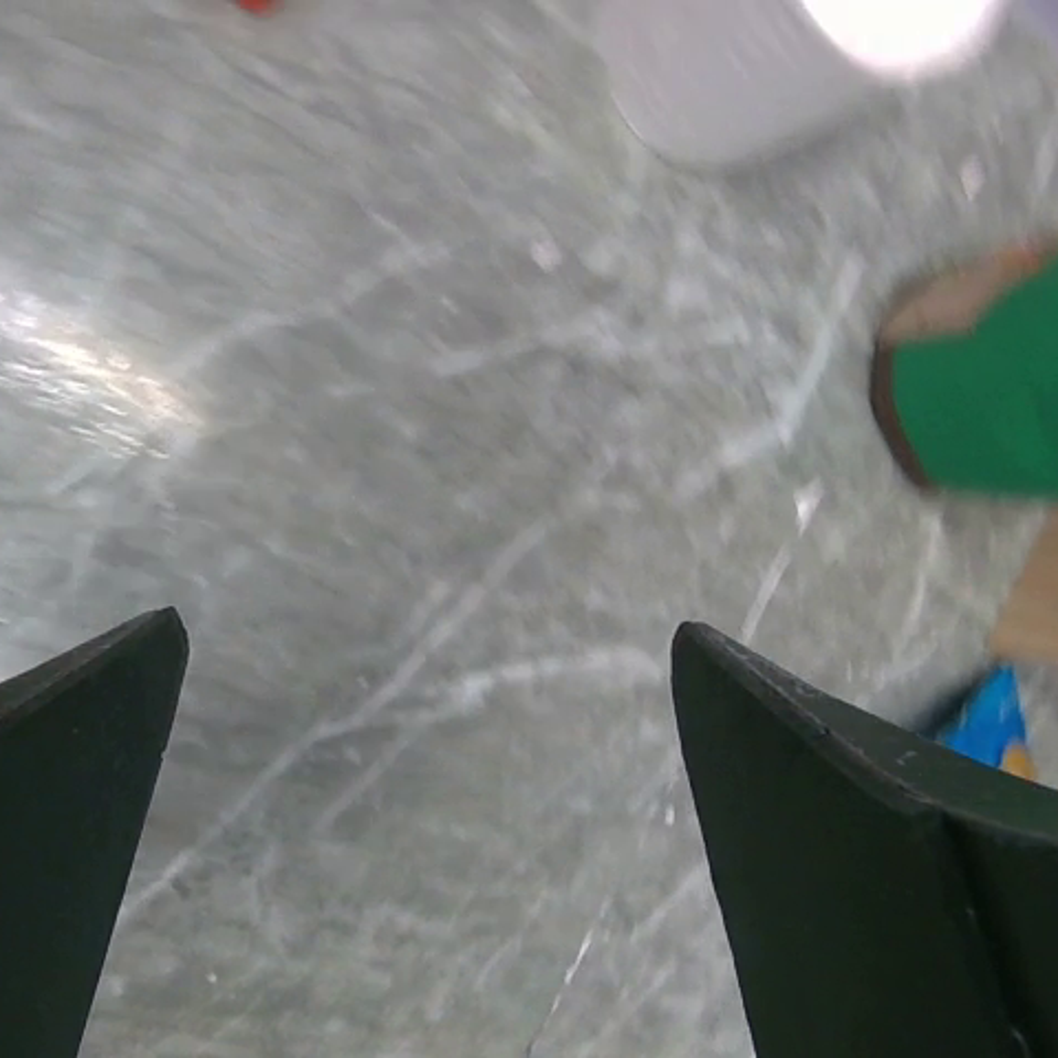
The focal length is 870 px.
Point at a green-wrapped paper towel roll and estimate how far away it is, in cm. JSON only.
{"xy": [1021, 375], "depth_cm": 34.9}
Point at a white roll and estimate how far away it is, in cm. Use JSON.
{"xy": [728, 82], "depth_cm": 31.6}
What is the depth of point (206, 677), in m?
0.32
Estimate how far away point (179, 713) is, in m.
0.32
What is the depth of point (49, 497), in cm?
29.5
